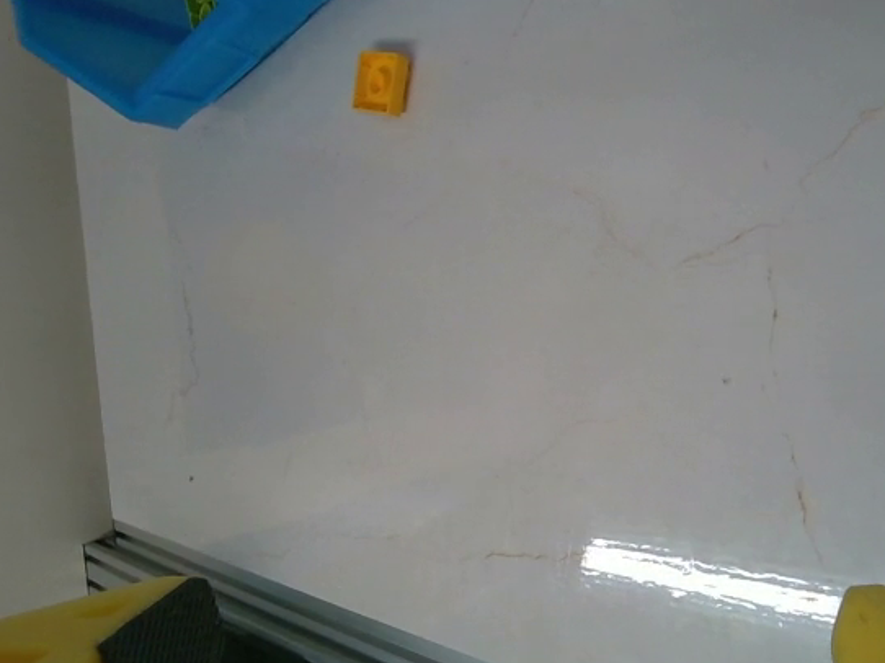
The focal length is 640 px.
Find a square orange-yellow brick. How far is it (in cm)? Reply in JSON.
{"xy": [381, 82], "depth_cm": 35.1}
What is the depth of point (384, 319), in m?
0.384
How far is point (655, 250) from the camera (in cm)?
27.7
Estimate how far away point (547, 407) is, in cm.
32.0
